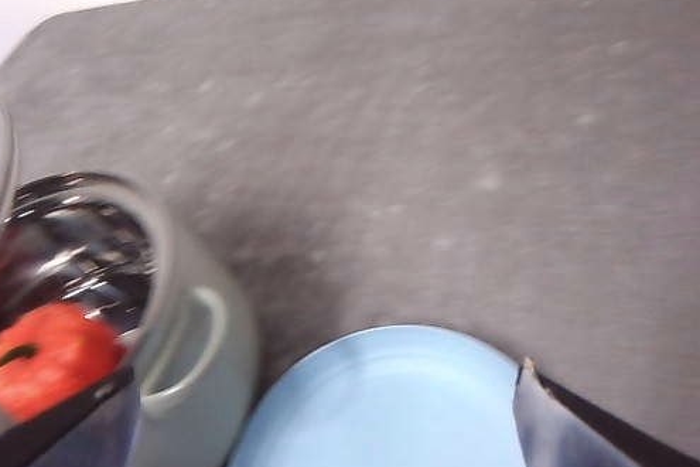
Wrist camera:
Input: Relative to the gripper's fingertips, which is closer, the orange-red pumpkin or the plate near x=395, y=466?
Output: plate
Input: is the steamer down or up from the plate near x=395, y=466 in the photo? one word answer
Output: up
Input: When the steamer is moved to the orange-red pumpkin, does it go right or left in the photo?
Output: left
